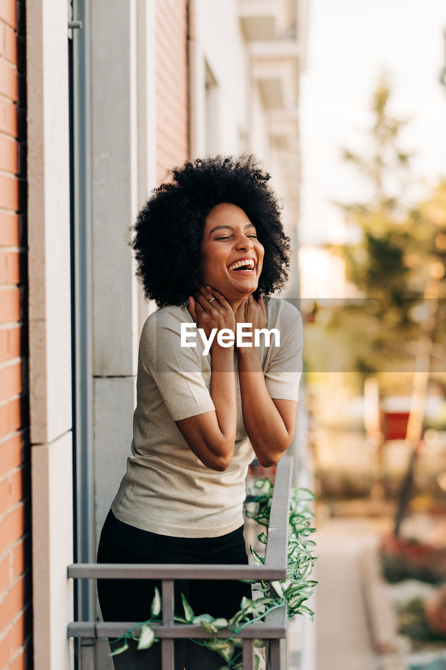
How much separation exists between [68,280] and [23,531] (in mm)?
685

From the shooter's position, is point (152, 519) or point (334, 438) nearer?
point (152, 519)

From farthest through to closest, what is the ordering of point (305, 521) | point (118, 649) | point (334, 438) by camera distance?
1. point (334, 438)
2. point (305, 521)
3. point (118, 649)

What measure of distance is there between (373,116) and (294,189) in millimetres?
14339

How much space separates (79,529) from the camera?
2.93 m

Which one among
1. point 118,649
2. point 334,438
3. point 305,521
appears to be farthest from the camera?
point 334,438

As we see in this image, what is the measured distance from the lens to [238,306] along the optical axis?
212 centimetres

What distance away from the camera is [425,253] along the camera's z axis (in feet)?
78.9

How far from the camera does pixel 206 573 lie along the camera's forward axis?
1816mm

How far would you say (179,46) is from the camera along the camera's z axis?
4496 millimetres

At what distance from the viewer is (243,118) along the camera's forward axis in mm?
8836

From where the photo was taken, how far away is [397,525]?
2452 cm

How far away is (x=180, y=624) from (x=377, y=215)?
29.4 meters

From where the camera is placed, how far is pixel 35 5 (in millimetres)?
1854

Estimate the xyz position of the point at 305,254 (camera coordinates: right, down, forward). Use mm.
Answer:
(2865, -2801, 25484)

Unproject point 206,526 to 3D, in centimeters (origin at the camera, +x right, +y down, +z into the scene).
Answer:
(-5, 52, 199)

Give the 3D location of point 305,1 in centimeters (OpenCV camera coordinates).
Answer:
(119, -479, 1055)

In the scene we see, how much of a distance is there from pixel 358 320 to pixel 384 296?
88.9 inches

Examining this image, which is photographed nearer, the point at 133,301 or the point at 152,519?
the point at 152,519

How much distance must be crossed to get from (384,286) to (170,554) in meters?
23.8

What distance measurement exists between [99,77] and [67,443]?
1658mm

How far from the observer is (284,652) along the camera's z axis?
2.04 metres
